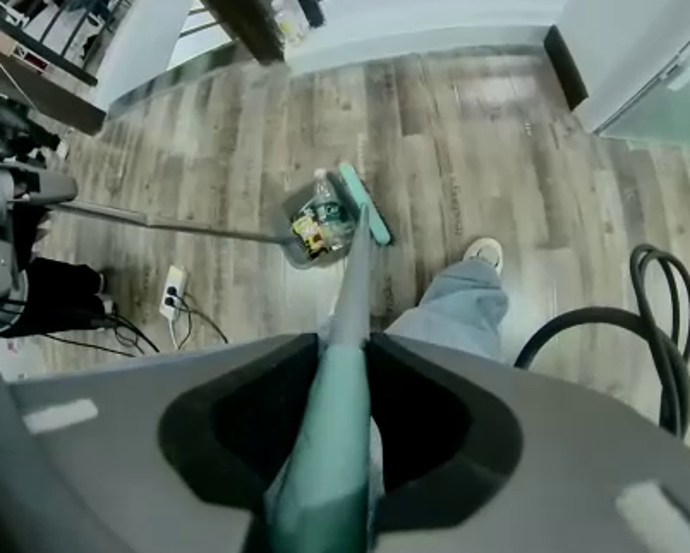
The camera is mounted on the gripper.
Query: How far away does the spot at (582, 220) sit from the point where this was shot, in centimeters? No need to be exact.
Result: Looks like 61 cm.
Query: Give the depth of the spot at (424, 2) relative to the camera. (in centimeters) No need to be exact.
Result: I'd estimate 58 cm.
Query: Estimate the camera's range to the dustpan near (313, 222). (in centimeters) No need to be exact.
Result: The dustpan near (313, 222) sits about 79 cm away.
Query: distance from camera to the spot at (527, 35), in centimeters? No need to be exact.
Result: Approximately 55 cm.
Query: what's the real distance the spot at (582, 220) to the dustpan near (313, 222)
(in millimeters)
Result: ~837 mm
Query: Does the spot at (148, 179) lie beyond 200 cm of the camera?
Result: no
